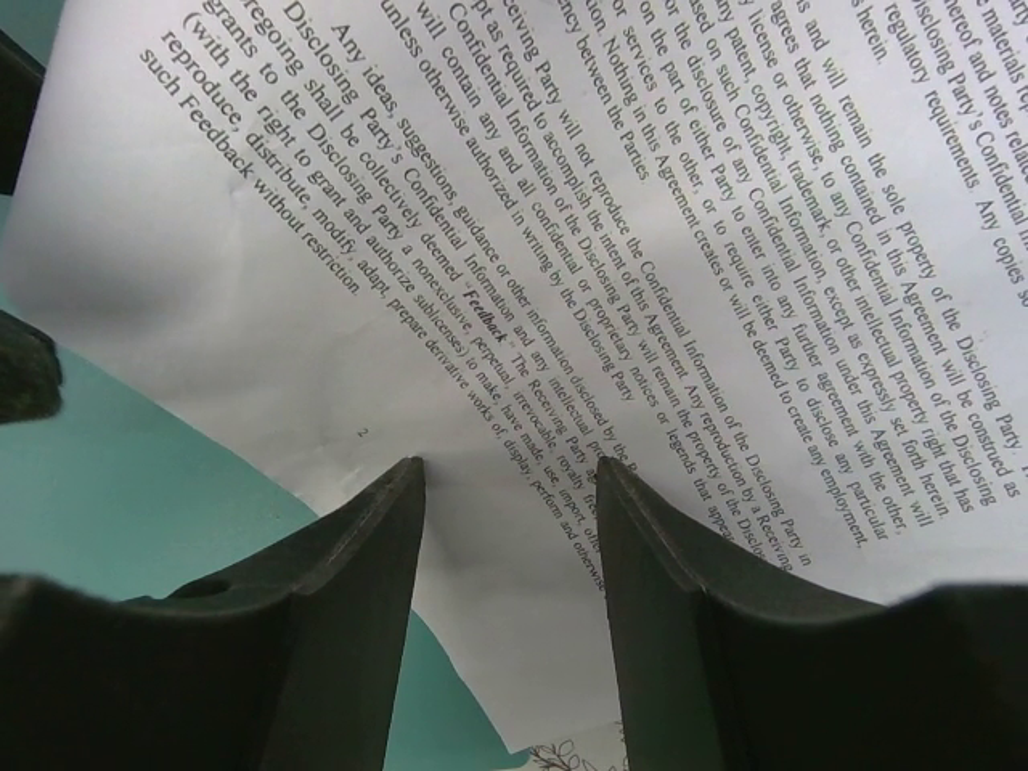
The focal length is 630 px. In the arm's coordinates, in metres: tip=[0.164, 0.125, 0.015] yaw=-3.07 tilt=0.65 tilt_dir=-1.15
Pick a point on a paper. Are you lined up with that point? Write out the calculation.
Paper: pixel (511, 241)
Spot straight below the gripper: (513, 467)
Gap right in the image ~ 0.000 m
Gap up in the image ~ 0.054 m
Image right, in the arm's axes = (cos(yaw), sin(yaw)) = (cos(-3.07), sin(-3.07)) = (-0.997, -0.072)
Image up, in the arm's axes = (-sin(yaw), cos(yaw)) = (0.072, -0.997)
Move = gap right * image right + gap up * image up = 0.000 * (-0.997, -0.072) + 0.054 * (0.072, -0.997) = (0.004, -0.054) m
Goal = tip + move = (0.164, 0.125) + (0.004, -0.054) = (0.168, 0.071) m
Distance to move = sqrt(0.004**2 + (-0.054)**2) = 0.054 m
Lined up (within 0.02 m)? 0.054 >= 0.02, so no
